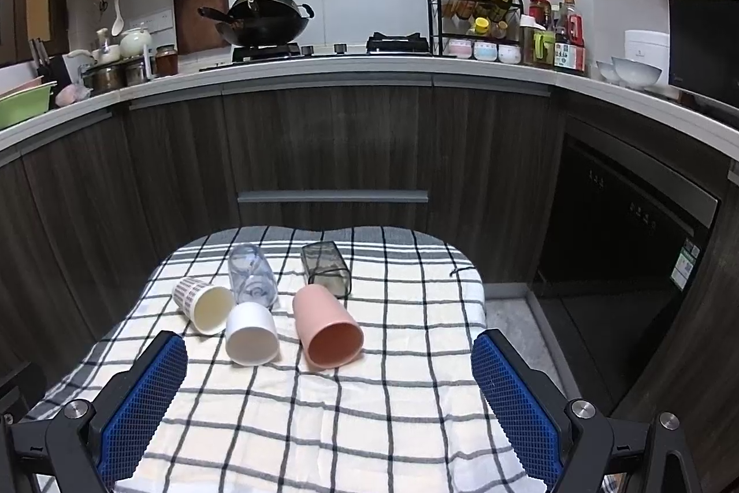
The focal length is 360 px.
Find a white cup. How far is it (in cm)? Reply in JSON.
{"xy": [251, 337], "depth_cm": 41.2}
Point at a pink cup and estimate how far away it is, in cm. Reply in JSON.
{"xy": [328, 348], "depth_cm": 43.9}
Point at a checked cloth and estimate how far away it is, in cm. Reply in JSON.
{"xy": [379, 468], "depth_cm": 29.5}
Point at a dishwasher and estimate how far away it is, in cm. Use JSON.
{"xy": [627, 236], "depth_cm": 55.5}
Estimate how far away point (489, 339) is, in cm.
9.8
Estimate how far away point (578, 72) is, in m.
0.784
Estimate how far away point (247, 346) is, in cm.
41.6
